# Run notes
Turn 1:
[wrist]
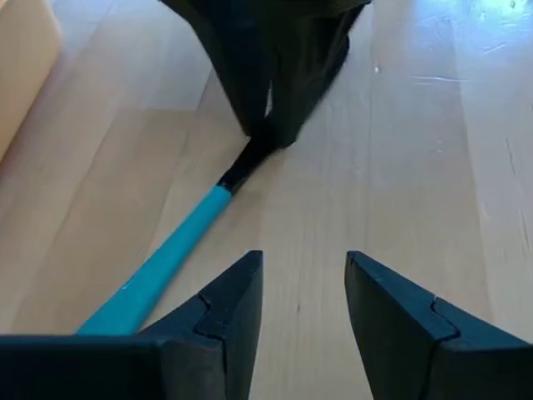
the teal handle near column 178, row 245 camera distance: 15.8 cm
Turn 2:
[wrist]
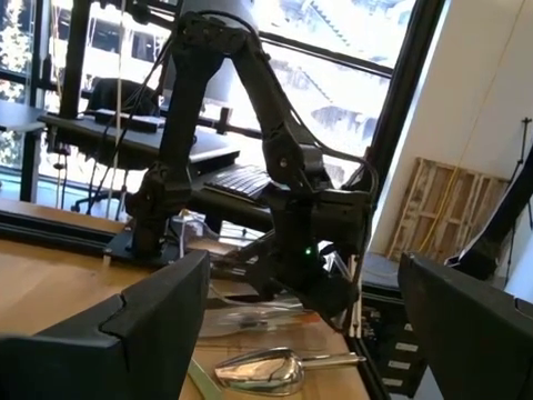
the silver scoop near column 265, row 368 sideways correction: Left 1.6 cm
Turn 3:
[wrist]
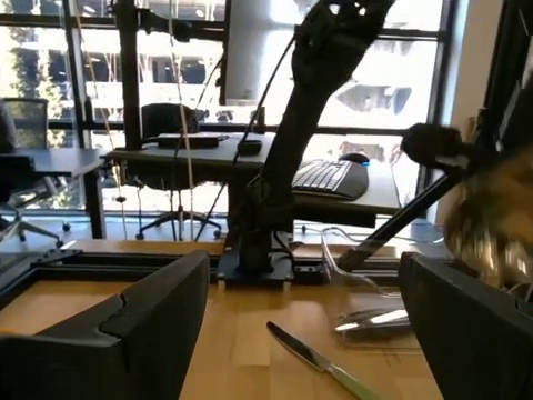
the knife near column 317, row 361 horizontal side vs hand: Right
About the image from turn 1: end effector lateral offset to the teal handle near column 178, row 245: Left 5.1 cm
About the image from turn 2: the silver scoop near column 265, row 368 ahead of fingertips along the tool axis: 25.9 cm
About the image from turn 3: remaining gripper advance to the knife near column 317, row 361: 24.3 cm
